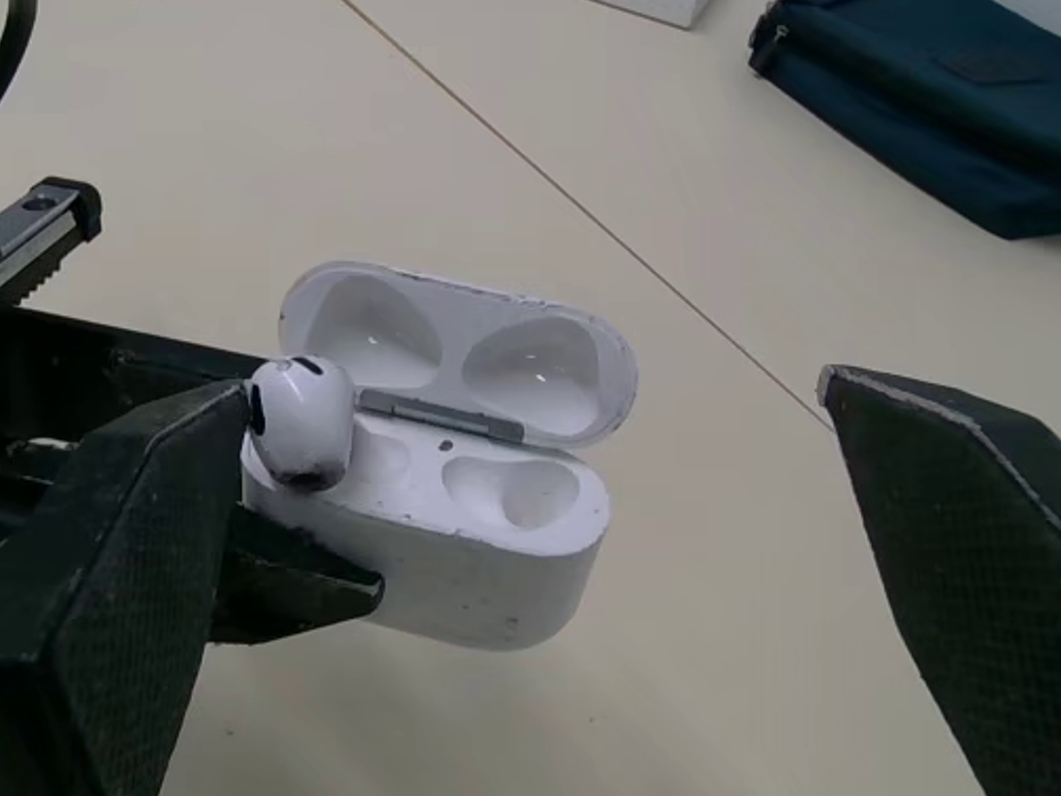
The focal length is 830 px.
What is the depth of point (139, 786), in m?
0.067
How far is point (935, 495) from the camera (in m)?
0.078
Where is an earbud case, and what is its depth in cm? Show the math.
Pixel: (464, 500)
Opposite edges: (395, 625), (470, 286)
Apparent size = √((470 − 395)² + (625 − 286)²) = 347 px
True size ≈ 5.0 cm
Depth = focal length × true size / apparent size = 830 × 5.0 / 347 = 12.0 cm
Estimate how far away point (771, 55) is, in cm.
53.4
